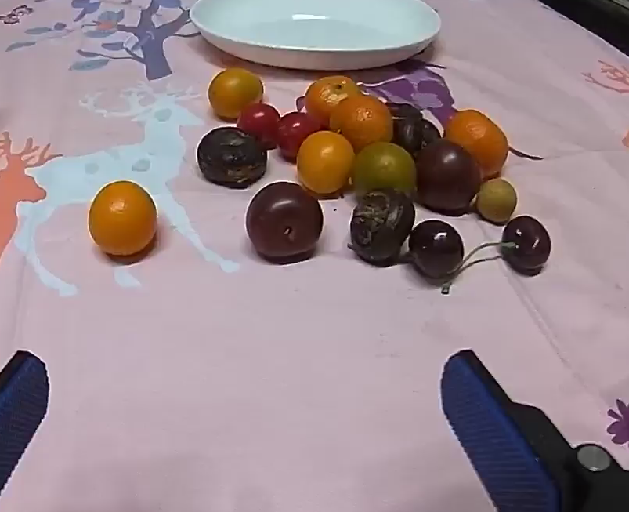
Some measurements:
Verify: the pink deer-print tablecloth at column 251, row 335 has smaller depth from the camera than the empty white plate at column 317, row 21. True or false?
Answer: true
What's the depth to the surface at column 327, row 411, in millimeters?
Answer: 192 millimeters
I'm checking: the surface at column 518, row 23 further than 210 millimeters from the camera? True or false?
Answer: true
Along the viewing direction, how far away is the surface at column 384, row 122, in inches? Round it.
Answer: 11 inches
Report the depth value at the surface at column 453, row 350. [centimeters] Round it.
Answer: 21 centimeters
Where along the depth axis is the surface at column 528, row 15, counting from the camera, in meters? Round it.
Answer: 0.54 meters
